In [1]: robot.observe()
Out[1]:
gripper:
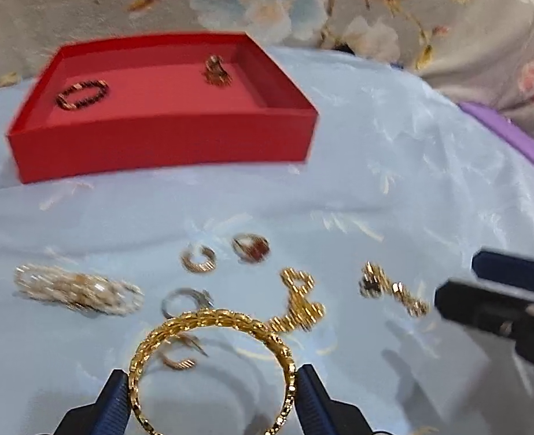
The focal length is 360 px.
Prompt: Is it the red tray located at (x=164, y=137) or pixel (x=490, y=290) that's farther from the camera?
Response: The red tray located at (x=164, y=137) is the more distant one.

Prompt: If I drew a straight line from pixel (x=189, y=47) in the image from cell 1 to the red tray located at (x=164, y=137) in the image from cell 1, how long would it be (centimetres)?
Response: They're about 24.3cm apart.

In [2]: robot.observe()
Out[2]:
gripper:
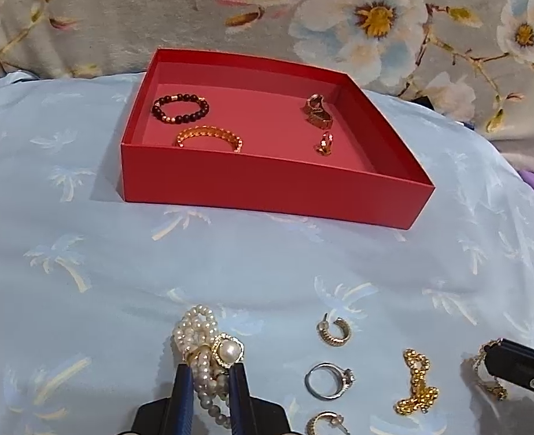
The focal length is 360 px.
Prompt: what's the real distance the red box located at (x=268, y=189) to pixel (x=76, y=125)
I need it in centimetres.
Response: It comes to 21.9cm.

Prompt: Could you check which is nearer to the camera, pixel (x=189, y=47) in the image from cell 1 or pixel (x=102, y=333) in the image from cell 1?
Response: Pretty sure it's pixel (x=102, y=333) in the image from cell 1.

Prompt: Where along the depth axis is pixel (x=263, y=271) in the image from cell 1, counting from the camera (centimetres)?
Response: Depth: 19.7cm.

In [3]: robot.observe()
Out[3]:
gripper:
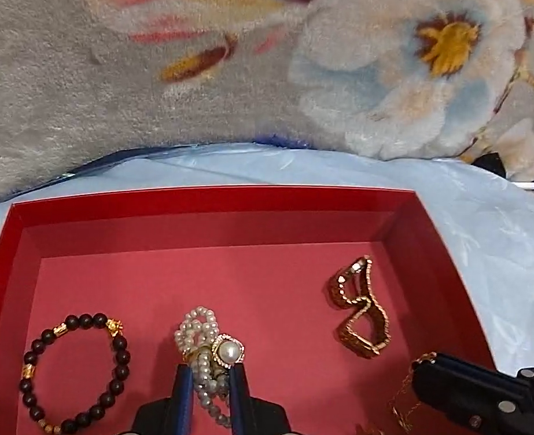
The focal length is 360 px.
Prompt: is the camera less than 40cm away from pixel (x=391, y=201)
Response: yes

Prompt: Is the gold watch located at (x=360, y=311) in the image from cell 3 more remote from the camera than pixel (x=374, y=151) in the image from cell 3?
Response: no

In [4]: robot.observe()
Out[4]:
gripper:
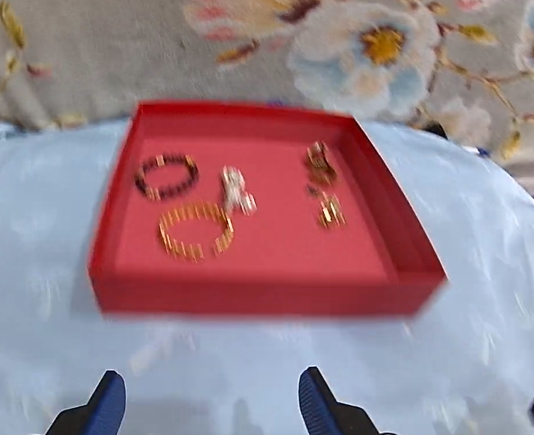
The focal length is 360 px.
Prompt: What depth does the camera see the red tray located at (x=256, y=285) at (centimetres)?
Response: Around 20.7cm.

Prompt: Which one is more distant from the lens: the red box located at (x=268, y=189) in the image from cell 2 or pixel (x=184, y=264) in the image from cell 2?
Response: That's the red box located at (x=268, y=189) in the image from cell 2.

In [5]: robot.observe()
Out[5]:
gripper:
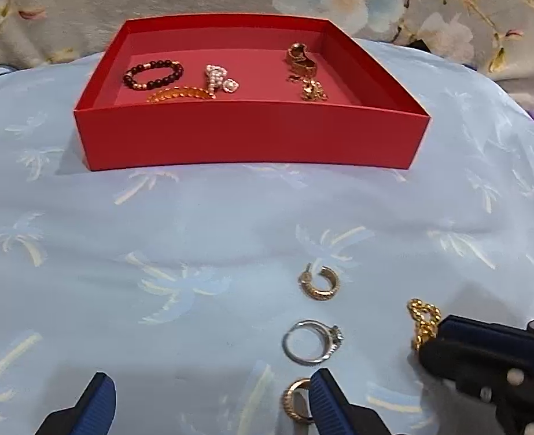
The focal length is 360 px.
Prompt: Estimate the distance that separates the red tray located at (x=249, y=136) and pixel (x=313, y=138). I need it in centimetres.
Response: It comes to 4.3cm.

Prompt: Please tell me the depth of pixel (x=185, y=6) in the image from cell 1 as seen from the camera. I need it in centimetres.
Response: The depth is 47.2cm.

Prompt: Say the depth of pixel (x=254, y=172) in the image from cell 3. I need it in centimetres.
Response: About 27.5cm.

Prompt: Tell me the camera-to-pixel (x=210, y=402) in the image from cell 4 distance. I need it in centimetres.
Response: Roughly 17.9cm from the viewpoint.

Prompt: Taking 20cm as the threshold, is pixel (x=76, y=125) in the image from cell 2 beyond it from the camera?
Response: yes

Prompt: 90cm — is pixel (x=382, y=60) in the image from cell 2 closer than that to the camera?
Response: yes

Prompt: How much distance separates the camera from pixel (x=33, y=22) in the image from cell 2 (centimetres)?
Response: 37.9cm, roughly.

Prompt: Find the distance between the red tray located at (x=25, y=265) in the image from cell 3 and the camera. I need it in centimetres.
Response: About 16.6cm from the camera.

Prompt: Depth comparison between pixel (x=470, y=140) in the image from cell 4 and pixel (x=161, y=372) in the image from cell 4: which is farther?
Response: Pixel (x=470, y=140) in the image from cell 4 sits farther back.

